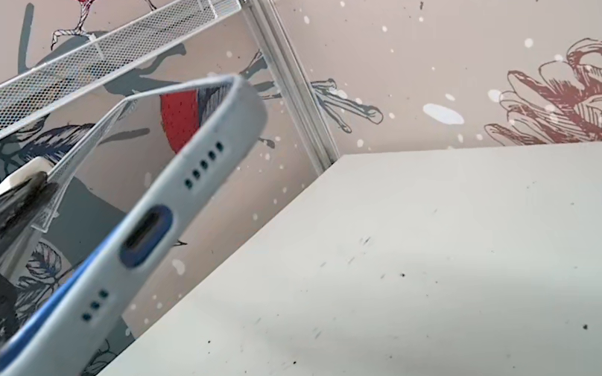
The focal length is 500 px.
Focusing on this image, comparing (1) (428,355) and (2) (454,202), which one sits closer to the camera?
(1) (428,355)

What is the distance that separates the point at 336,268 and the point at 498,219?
0.191m

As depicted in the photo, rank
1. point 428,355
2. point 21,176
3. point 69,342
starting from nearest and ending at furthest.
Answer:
point 69,342 < point 21,176 < point 428,355

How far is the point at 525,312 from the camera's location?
1.457 ft

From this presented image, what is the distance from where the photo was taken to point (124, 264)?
0.088 meters

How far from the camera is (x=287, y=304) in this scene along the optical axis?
614mm

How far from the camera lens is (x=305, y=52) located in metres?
0.896

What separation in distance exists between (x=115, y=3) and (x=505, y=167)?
1.984 ft

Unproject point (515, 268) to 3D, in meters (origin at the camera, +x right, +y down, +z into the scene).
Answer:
(0.198, 0.068, 0.492)

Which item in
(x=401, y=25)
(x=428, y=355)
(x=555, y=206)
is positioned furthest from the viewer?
(x=401, y=25)

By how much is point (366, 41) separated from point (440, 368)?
505 millimetres

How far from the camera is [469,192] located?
64.3 centimetres

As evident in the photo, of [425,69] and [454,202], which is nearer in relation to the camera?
[454,202]

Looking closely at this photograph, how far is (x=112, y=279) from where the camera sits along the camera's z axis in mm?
87

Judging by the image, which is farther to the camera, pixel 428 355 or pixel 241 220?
pixel 241 220

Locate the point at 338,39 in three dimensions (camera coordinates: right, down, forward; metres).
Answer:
(0.061, -0.234, 0.828)

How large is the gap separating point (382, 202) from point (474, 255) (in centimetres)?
20.0

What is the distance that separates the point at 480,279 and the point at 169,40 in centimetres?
51.8

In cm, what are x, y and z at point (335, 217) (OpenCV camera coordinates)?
(4.8, 3.7, 74.8)

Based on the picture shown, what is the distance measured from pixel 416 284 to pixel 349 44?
0.423 meters

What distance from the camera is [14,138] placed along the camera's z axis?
26.19 inches

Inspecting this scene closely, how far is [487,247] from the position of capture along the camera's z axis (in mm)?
535

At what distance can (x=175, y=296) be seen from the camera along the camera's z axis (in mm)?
817
